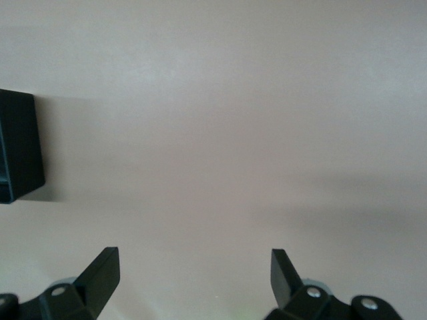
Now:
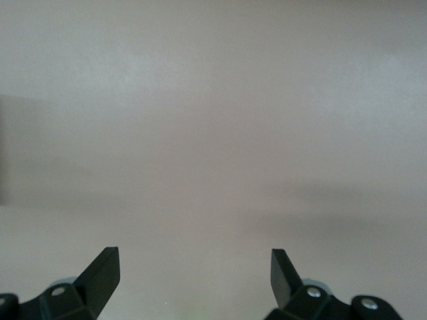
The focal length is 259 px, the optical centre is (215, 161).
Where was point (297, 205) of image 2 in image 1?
[354, 196]
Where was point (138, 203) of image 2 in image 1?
[187, 197]
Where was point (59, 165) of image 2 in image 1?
[110, 161]
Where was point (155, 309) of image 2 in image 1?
[206, 301]
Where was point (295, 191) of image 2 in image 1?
[352, 181]
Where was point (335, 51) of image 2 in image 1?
[397, 27]
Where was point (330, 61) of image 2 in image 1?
[391, 38]
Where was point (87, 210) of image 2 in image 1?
[138, 205]
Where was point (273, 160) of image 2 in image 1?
[327, 149]
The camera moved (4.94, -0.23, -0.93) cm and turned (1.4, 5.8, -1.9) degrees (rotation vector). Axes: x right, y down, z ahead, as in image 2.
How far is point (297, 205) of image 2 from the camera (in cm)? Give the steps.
In image 1: (354, 196)
Lens distortion: small
With the camera's turn undone = (354, 196) rotated by (-1.4, -5.8, 1.9) degrees = (321, 205)
Shift in x = 321 - 297 = 24 px
Pixels from centre = 321 - 215 = 106 px
Depth = (focal length * move right - pixels from centre * move ahead) / shift = (259 * 4.94 - 106 * (-0.93)) / 24 = (1279.46 - (-98.58)) / 24 = 1378.04 / 24 = 57.4 cm
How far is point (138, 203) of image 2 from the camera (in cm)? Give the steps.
In image 1: (187, 197)
Lens distortion: small
With the camera's turn undone = (187, 197) rotated by (-1.4, -5.8, 1.9) degrees = (159, 203)
Shift in x = 159 - 138 = 21 px
Pixels from centre = 159 - 215 = -56 px
Depth = (focal length * move right - pixels from centre * move ahead) / shift = (259 * 4.94 - (-56) * (-0.93)) / 21 = (1279.46 - 52.08) / 21 = 1227.38 / 21 = 58.4 cm
